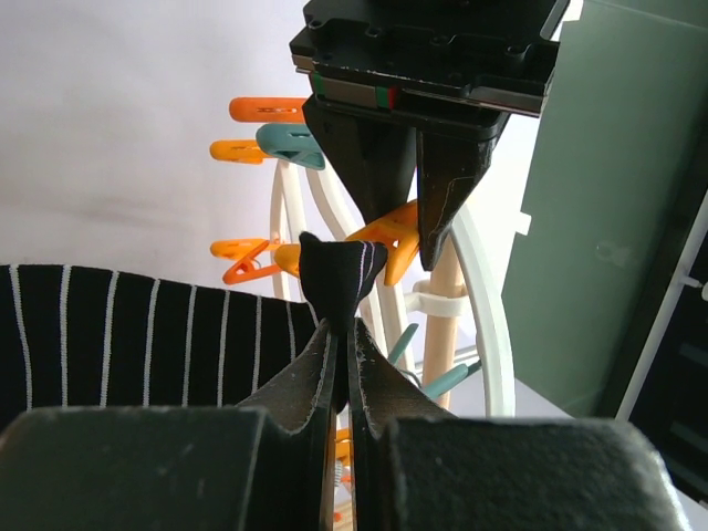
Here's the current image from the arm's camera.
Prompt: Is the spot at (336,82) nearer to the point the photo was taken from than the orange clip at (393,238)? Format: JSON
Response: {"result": true}

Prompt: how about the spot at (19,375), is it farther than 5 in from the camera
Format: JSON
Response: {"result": true}

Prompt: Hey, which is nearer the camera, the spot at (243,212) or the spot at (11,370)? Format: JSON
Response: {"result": "spot at (11,370)"}

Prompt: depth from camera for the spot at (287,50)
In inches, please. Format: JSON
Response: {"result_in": 18.5}

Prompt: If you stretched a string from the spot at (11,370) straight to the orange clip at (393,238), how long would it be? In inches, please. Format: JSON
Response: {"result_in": 7.0}

